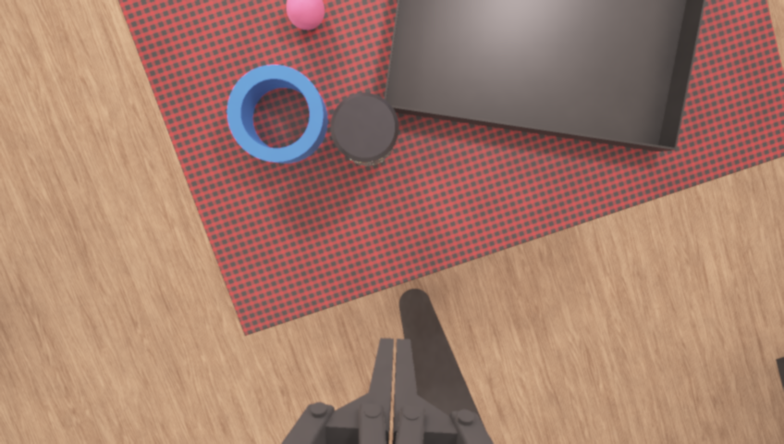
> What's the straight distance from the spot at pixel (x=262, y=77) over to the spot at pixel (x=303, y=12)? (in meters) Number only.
0.085
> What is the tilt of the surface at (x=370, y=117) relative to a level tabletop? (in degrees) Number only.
0
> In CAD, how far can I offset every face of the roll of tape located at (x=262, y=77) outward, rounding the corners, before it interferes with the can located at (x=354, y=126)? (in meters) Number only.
0.018
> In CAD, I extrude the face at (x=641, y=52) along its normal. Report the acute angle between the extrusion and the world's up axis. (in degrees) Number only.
0
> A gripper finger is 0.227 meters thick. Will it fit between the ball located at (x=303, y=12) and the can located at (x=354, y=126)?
No
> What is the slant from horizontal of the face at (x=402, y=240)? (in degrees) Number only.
0
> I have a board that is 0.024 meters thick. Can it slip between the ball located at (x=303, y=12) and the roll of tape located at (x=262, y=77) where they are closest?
Yes
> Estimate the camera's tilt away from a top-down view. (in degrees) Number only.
6
